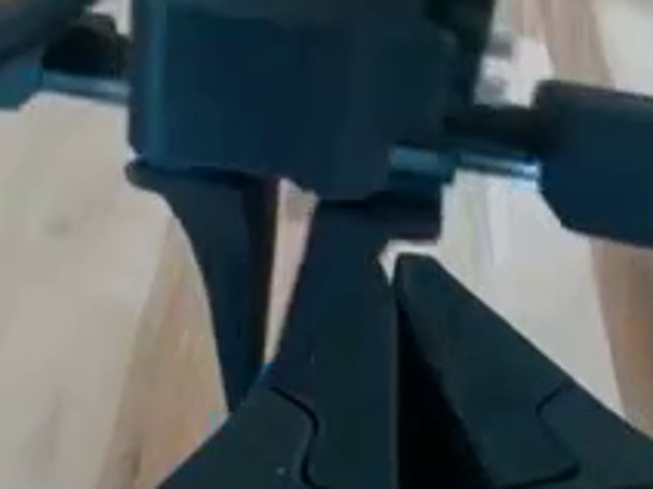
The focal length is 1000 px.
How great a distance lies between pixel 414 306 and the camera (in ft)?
0.301

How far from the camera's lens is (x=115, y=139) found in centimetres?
42.9

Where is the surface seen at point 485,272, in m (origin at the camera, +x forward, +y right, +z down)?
(0.422, 0.065, 0.010)

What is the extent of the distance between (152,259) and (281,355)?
31.2 centimetres

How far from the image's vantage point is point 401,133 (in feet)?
0.605

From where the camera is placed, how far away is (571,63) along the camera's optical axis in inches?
21.98

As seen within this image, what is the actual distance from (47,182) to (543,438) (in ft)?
1.182

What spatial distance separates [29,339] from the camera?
1.136ft

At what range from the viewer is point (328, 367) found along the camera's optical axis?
78mm

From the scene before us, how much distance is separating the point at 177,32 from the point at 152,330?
201 mm

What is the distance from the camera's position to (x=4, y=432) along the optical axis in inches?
12.57

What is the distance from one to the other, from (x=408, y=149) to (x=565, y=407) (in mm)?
118

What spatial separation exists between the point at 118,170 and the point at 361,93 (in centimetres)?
25.7

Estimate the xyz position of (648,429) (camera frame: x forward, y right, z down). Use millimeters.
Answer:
(381, 117, 66)

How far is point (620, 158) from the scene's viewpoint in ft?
0.739

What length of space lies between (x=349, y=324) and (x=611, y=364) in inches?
13.12

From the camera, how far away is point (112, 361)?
1.142ft

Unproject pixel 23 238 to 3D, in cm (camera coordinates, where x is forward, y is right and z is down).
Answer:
(37.9, -11.7, -0.3)
